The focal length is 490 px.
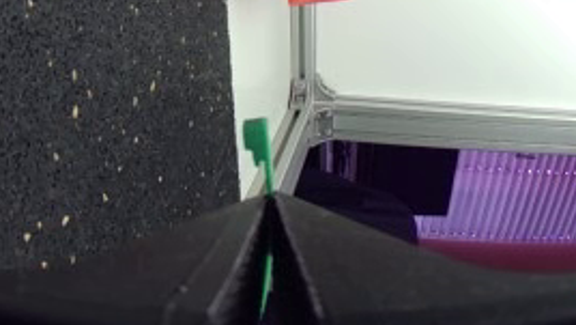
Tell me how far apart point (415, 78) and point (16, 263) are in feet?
2.562

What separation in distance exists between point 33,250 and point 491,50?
0.801m

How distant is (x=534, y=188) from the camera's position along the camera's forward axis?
2.806m

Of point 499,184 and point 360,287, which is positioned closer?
point 360,287

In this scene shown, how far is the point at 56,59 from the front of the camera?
0.220 metres

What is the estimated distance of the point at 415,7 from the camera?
0.792 meters

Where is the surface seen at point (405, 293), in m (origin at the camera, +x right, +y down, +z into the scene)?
(0.012, 0.013, 0.047)

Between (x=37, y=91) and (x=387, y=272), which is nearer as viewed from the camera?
(x=387, y=272)

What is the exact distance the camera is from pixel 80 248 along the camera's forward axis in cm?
26.3

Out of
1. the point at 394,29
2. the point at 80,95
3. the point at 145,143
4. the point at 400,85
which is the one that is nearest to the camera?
the point at 80,95

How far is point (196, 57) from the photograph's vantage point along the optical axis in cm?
39.9

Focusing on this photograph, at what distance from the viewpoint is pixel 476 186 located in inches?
113.50

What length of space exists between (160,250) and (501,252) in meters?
2.686

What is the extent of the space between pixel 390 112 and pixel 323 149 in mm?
678

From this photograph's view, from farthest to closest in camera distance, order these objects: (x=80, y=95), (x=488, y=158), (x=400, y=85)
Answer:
1. (x=488, y=158)
2. (x=400, y=85)
3. (x=80, y=95)

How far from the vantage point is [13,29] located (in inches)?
7.27

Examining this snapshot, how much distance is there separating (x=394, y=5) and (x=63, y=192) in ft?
2.295

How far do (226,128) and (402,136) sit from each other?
482mm

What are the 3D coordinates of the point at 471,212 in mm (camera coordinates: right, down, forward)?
(1175, 349, 2987)

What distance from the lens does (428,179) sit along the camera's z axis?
2.091 metres

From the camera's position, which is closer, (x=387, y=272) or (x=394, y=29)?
(x=387, y=272)

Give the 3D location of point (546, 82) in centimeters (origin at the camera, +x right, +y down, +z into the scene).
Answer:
(48.6, -13.0, 81.3)

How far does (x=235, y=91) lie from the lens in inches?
21.86
